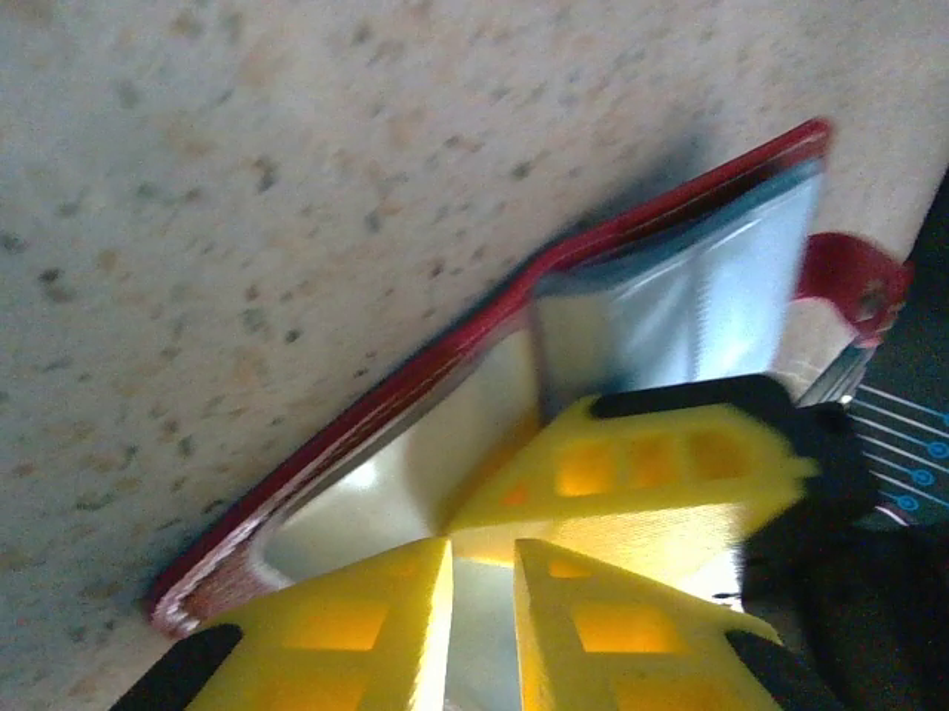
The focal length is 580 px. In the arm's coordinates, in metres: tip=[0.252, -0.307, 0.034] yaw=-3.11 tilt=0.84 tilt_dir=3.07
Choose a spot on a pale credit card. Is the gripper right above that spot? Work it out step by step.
Pale credit card: pixel (371, 504)
Spot straight below the gripper: (400, 503)
Error right in the picture ~ -0.005 m
Error up in the picture ~ 0.004 m
Picture right, in the arm's axes = (cos(yaw), sin(yaw)) = (cos(-3.11), sin(-3.11)) = (-1.000, -0.032)
Picture up, in the arm's axes = (-sin(yaw), cos(yaw)) = (0.032, -1.000)
Move = error right * picture right + error up * picture up = -0.005 * (-1.000, -0.032) + 0.004 * (0.032, -1.000) = (0.005, -0.004) m
Goal = tip + move = (0.252, -0.307) + (0.005, -0.004) = (0.257, -0.311) m
Distance to move = sqrt(0.005**2 + (-0.004)**2) = 0.006 m
Lined up (within 0.02 m)? 0.006 < 0.02, so yes
